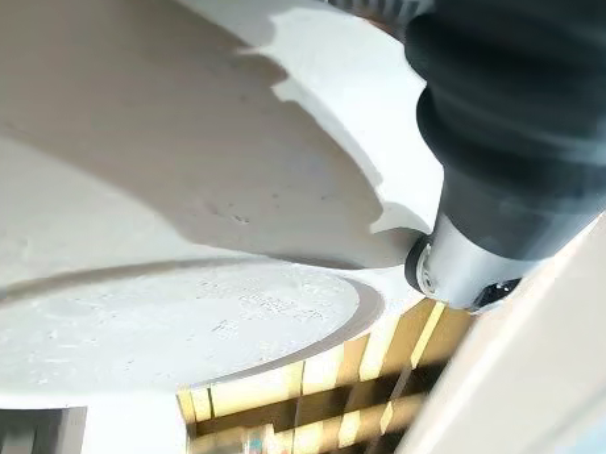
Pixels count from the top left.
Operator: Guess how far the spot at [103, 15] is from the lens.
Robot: 9.4 centimeters
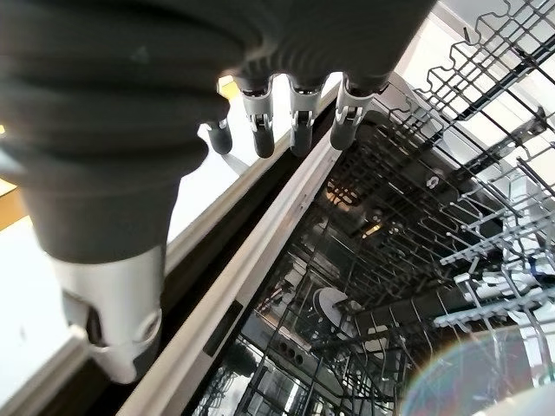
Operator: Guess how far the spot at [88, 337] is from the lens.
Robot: 7.1 centimeters
